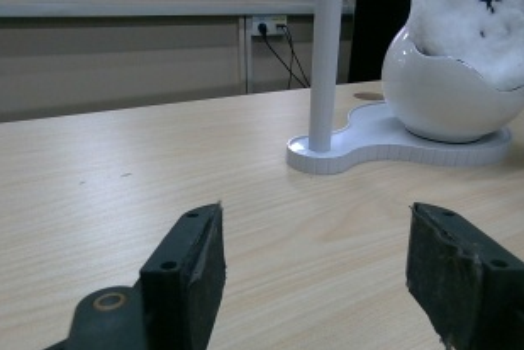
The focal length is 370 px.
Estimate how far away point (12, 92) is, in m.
1.22
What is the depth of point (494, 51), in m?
0.31
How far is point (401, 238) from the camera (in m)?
0.23
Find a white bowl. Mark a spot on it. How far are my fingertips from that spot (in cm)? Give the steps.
Where the fingertips would meet: at (319, 228), depth ≈ 11.4 cm
White bowl: at (445, 94), depth ≈ 30.2 cm
Ahead = object depth − fingertip depth = 30.2 − 11.4 = 18.8 cm
Right of the fingertips ≈ 12.0 cm
Down from the fingertips ≈ -9.8 cm
Total distance = √(ahead² + right² + down²) = √(18.8² + 12.0² + (-9.8)²) = 24.4 cm
